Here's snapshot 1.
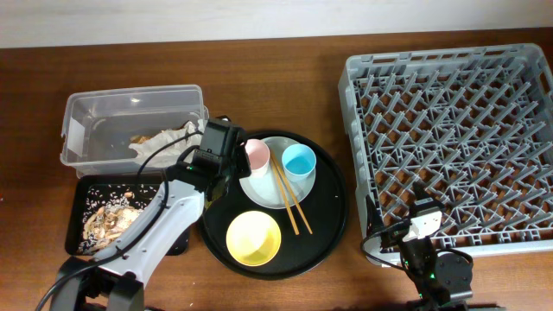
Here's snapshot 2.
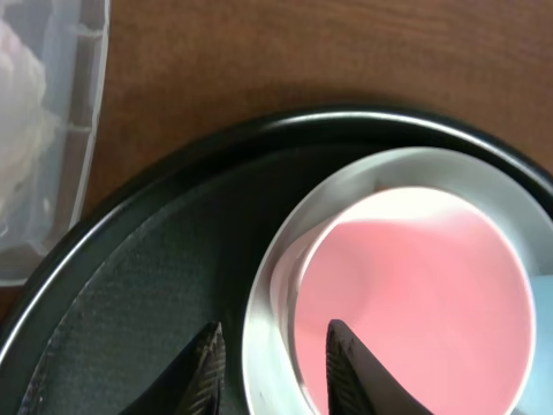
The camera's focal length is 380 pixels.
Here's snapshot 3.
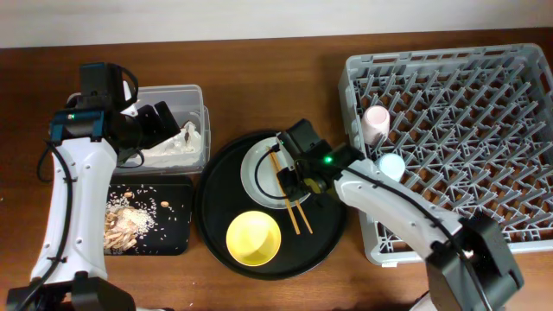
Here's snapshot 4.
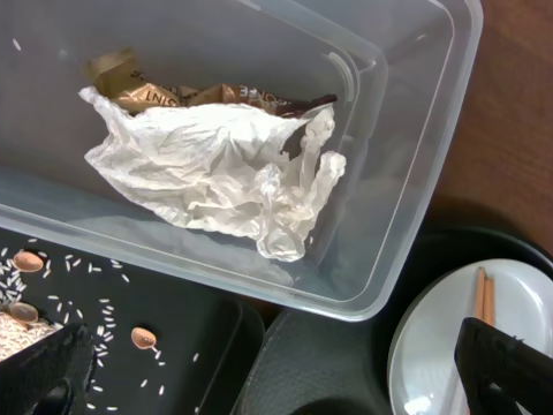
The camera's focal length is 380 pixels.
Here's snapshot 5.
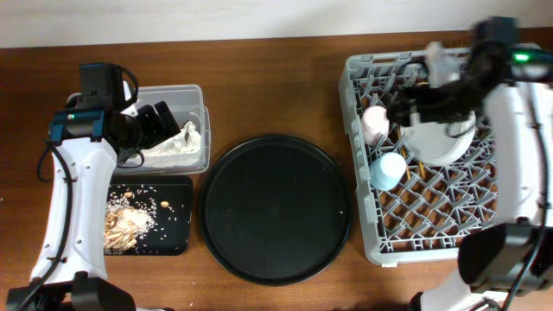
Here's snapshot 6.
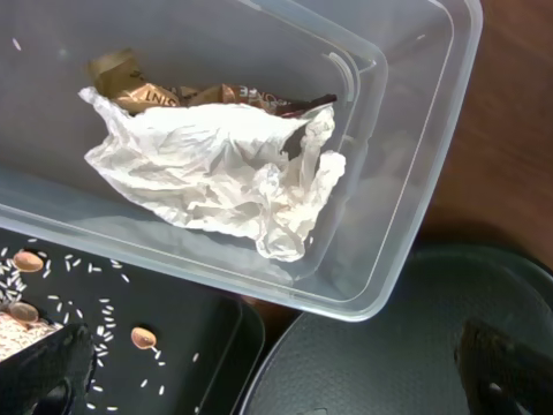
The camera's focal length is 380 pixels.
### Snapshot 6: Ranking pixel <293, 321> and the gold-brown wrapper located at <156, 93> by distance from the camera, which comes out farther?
pixel <293, 321>

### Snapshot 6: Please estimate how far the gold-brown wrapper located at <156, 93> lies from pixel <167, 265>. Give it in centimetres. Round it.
about 11 centimeters

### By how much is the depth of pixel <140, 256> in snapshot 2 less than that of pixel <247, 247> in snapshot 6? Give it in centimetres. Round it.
9 centimeters

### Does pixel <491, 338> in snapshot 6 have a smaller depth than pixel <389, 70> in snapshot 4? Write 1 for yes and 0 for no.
1

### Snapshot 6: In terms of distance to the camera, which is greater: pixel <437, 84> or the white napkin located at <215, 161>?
the white napkin located at <215, 161>

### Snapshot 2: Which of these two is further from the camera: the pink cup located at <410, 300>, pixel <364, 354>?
the pink cup located at <410, 300>

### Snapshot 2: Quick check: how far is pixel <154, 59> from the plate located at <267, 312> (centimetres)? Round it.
about 14 centimeters

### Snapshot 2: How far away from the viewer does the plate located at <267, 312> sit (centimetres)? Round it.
about 17 centimeters

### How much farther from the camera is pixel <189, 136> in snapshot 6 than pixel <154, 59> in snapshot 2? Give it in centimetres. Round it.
5 centimeters

